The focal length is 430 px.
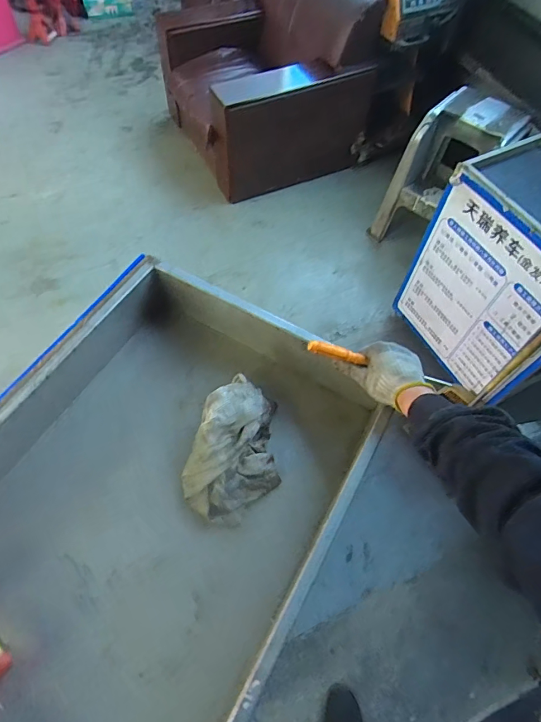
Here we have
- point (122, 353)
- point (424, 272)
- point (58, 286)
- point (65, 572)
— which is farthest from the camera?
point (58, 286)

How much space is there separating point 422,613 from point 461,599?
0.463 feet

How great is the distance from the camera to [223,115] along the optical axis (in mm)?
1960

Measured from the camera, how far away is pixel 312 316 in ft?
6.71

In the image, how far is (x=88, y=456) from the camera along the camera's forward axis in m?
0.76

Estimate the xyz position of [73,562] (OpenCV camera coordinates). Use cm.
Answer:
(-31.3, 32.0, 68.2)

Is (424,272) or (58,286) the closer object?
(424,272)

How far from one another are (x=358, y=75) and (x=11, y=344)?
1.92 meters

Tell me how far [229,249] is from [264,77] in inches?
31.99

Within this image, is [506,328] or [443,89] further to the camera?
[443,89]

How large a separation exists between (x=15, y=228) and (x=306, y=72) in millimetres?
1746

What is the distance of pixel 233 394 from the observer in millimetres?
757

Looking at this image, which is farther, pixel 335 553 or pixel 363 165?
pixel 363 165

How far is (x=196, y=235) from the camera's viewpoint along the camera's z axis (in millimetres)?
2249

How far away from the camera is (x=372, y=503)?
1532 millimetres

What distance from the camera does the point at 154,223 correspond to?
2.28 m

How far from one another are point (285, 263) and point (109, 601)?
1.82m

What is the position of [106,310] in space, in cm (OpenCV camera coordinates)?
(-30.2, -9.2, 79.1)

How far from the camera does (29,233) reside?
2.25 m

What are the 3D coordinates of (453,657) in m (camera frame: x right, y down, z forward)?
(0.584, 0.948, 1.386)

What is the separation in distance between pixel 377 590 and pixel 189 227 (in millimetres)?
1859

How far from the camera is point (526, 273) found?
1293 mm

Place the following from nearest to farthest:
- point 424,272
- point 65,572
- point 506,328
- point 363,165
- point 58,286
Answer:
point 65,572 → point 506,328 → point 424,272 → point 58,286 → point 363,165
